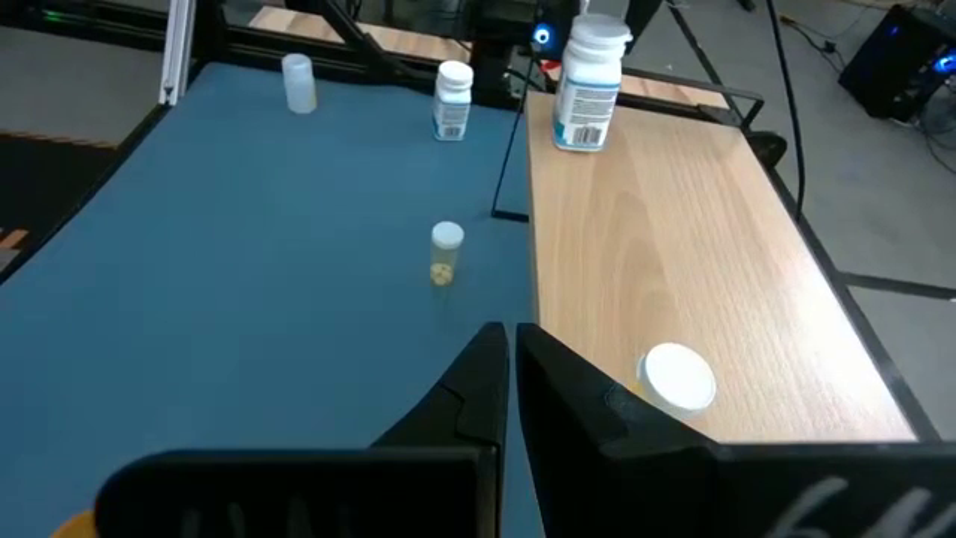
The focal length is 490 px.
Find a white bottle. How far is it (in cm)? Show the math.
Position in the image: (589, 87)
Opposite edges: (562, 76), (618, 89)
Span in pixels = √((618 − 562)² + (89 − 76)²) = 57 px
Physical span ≈ 3.8 cm
Depth = focal length × physical span ÷ span in pixels = 490 × 3.8 ÷ 57 = 32.7 cm
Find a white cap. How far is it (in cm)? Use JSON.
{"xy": [675, 374], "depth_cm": 17.0}
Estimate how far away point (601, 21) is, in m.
0.318
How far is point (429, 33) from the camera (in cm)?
77.1
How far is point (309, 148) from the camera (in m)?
0.542
